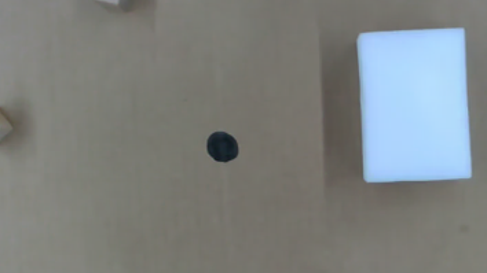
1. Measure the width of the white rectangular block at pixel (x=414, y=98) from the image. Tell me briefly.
69 mm
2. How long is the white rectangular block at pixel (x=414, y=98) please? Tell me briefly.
Somewhere around 99 mm.
